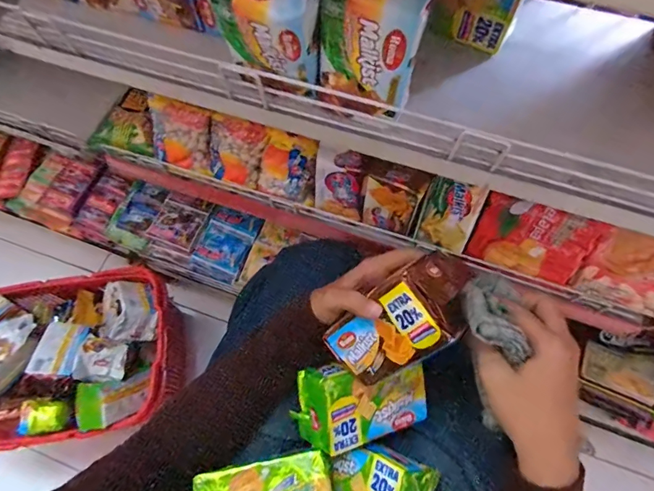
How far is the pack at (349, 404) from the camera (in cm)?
42.6
